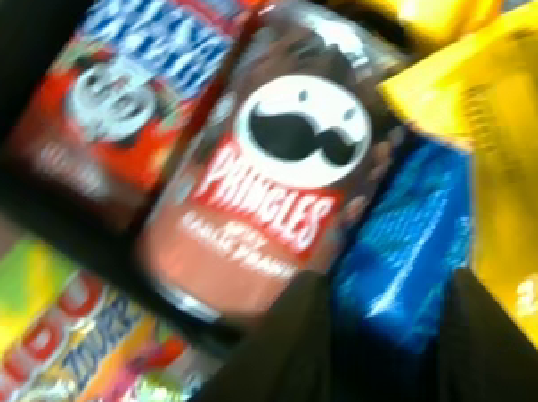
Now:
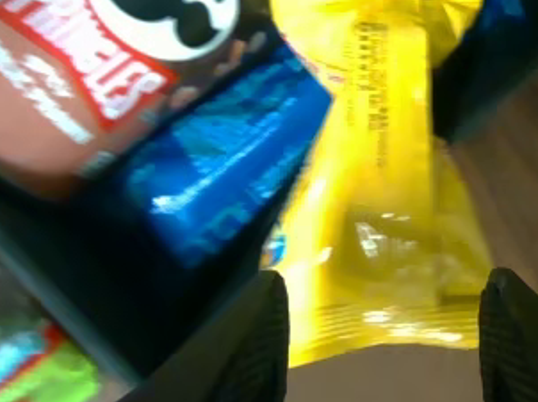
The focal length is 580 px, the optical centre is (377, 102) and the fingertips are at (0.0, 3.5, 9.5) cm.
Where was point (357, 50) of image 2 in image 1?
[471, 116]
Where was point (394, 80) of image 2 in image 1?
[515, 131]
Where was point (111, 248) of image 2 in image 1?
[349, 357]
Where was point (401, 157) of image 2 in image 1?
out of view
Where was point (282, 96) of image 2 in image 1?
[439, 174]
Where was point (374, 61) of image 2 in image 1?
[490, 120]
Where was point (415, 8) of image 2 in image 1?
[513, 52]
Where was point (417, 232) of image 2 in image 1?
out of view
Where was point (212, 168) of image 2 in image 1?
[404, 259]
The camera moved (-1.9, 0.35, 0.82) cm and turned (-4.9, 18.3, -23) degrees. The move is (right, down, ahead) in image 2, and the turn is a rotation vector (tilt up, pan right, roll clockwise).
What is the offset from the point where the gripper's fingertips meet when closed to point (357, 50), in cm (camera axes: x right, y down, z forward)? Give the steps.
Same point in image 1: (471, 116)
Lens distortion: small
Corrected for the turn = (471, 116) rotated by (4.9, -18.3, 23) degrees = (286, 66)
Parallax in x = 286 - 357 = -71 px
Pixels from centre = 286 - 377 = -91 px
Depth = (focal length * move right - pixels from centre * move ahead) / parallax = (580 * (-1.9) - (-91) * 0.82) / (-71) = (-1102 - (-74.62)) / (-71) = -1027.38 / (-71) = 14.5 cm
Right of the camera = (x - centre x) * depth / focal length = (357 - 377) * 14.5 / 580 = -0.5 cm
Down from the camera = (y - centre y) * depth / focal length = (50 - 102) * 14.5 / 580 = -1.3 cm
Offset = (right, down, depth) - fingertips = (-0.5, -1.3, 14.5) - (0.0, 3.5, 9.5) = (-0.5, -4.8, 5.0) cm
Would closing now pinch that exact spot? no
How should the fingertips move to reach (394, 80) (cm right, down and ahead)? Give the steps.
Same point in image 1: (515, 131)
Lens distortion: small
Corrected for the turn = (515, 131) rotated by (4.9, -18.3, 23) degrees = (320, 96)
Parallax in x = 320 - 394 = -74 px
Pixels from centre = 320 - 377 = -57 px
Depth = (focal length * move right - pixels from centre * move ahead) / parallax = (580 * (-1.9) - (-57) * 0.82) / (-74) = (-1102 - (-46.74)) / (-74) = -1055.26 / (-74) = 14.3 cm
Right of the camera = (x - centre x) * depth / focal length = (394 - 377) * 14.3 / 580 = 0.4 cm
Down from the camera = (y - centre y) * depth / focal length = (80 - 102) * 14.3 / 580 = -0.5 cm
Offset = (right, down, depth) - fingertips = (0.4, -0.5, 14.3) - (0.0, 3.5, 9.5) = (0.4, -4.0, 4.8) cm
Would closing now pinch that exact spot? no
